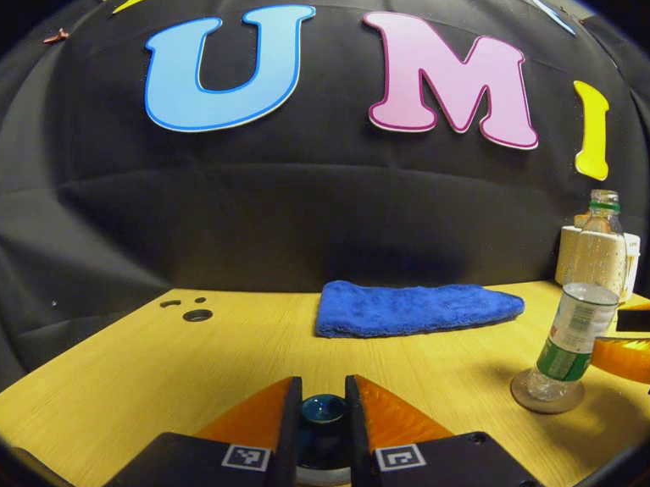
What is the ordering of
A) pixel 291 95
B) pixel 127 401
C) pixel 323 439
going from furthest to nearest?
pixel 291 95
pixel 127 401
pixel 323 439

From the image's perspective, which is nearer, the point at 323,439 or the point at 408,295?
the point at 323,439

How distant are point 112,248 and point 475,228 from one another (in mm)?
760

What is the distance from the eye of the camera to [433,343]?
0.318m

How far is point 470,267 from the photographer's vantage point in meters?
0.485

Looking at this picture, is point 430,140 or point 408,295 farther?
point 408,295

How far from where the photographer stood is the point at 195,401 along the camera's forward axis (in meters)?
0.197

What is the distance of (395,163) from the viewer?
413 millimetres

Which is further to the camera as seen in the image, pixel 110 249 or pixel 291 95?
pixel 110 249

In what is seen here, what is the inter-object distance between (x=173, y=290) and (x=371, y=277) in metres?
0.448

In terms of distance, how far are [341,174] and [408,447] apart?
0.413 metres

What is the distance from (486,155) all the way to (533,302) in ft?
1.094

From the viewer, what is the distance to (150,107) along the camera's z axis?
1.113ft

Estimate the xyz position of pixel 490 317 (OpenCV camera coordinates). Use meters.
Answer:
(0.258, 0.127, 0.346)

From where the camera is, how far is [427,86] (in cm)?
36.6

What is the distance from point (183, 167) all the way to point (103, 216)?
237mm

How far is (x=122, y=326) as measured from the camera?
0.342 m

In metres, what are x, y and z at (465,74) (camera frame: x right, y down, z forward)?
(0.258, -0.351, 0.346)

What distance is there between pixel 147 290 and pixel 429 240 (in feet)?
2.061

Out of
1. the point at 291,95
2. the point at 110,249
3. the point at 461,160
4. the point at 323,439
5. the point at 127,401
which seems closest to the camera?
the point at 323,439

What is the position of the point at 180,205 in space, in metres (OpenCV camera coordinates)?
(-0.262, -0.081, 0.437)

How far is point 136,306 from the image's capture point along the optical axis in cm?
51.5

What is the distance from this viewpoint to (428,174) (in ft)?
1.375
